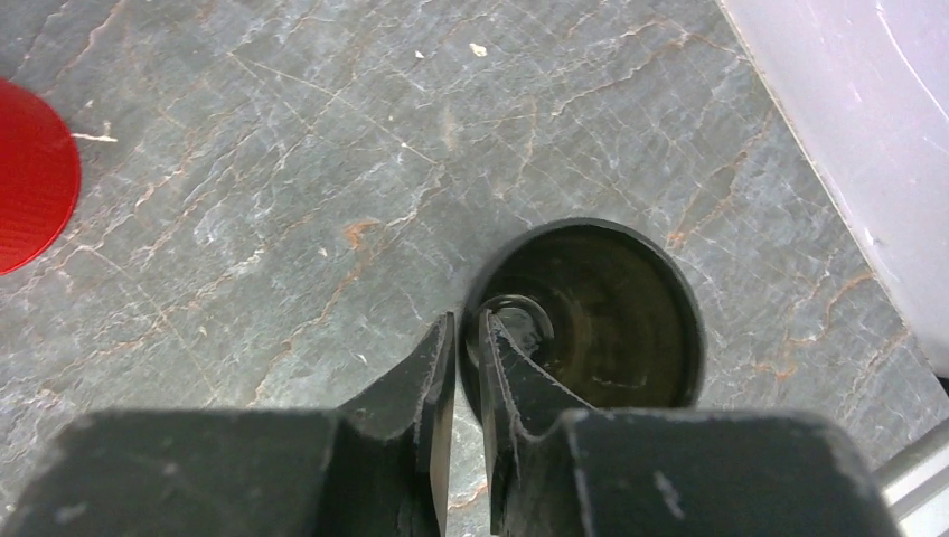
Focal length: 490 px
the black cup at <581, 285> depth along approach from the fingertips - 4.3 cm.
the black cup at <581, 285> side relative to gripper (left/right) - Right.
